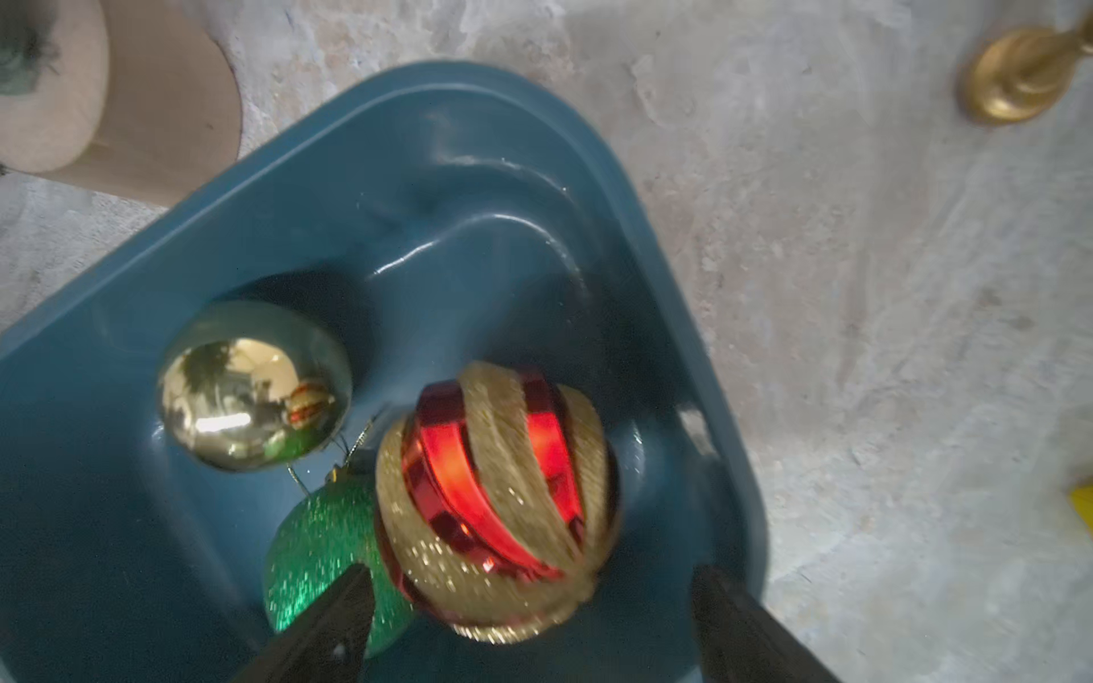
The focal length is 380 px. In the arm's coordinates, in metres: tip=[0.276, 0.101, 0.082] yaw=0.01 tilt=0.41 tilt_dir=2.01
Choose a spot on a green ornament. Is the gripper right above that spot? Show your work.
Green ornament: at (324, 539)
Going straight down, the gripper lands at: (534, 573)
Error right in the image ≈ -0.078 m
Error up in the image ≈ -0.011 m (as if seen from straight overhead; perspective puts the point's pixel above the landing spot)
Image right, in the arm's axes = (cos(yaw), sin(yaw)) = (cos(0.01), sin(0.01)) = (1.000, 0.010)
Image up, in the arm's axes = (-sin(yaw), cos(yaw)) = (-0.010, 1.000)
Move = error right × image right + error up × image up = -0.078 × (1.000, 0.010) + (-0.011) × (-0.010, 1.000) = (-0.078, -0.012) m
New position = tip + move = (0.276, 0.101) + (-0.078, -0.012) = (0.198, 0.089) m
Distance to move = √((-0.078)² + (-0.012)²) = 0.079 m
Lined up (within 0.02 m)? 0.079 ≥ 0.02, so no
